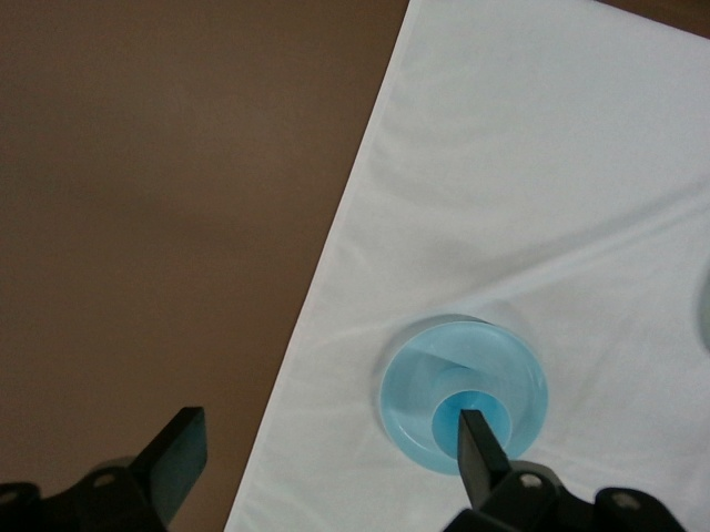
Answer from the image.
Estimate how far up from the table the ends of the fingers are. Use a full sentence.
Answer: To bring its tips level with the table, the hand must descend 12.5 in.
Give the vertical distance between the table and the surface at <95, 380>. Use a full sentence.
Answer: The surface at <95, 380> is 0.0 in above the table.
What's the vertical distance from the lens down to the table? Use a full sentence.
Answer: The lens's height over the table is 18.4 in.
